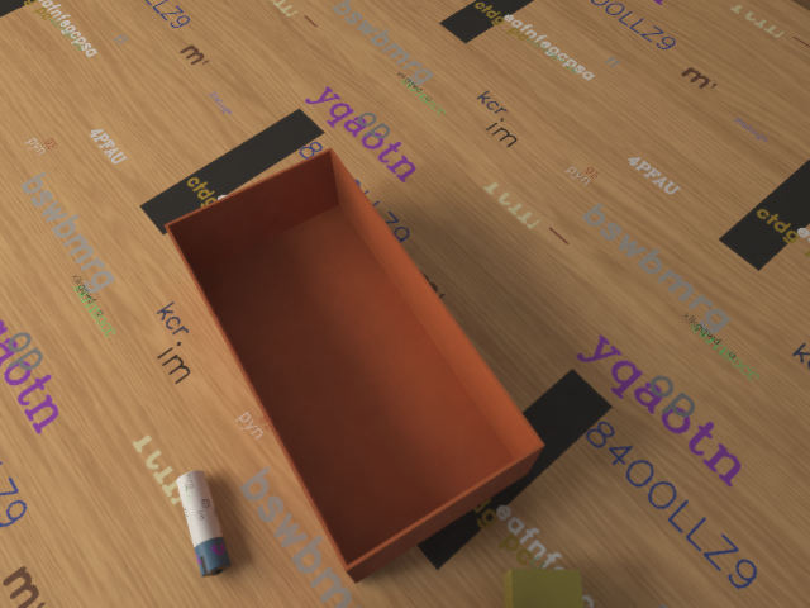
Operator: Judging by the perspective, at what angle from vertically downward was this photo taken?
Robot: 28 degrees
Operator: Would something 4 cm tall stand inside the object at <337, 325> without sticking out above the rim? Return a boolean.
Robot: true
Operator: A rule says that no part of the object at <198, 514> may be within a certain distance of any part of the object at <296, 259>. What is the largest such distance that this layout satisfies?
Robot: 4 cm
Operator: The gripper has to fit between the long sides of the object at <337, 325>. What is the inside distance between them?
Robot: 10 cm
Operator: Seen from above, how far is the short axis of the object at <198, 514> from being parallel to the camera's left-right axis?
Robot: 22 degrees
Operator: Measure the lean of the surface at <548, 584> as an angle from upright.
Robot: 90 degrees
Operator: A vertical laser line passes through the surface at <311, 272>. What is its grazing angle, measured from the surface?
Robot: 90 degrees
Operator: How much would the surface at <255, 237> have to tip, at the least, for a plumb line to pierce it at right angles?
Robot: 89 degrees
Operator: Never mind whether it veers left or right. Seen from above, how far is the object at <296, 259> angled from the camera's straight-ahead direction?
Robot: 30 degrees
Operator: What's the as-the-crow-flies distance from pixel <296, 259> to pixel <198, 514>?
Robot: 16 cm
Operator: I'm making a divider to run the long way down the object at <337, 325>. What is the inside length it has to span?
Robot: 20 cm
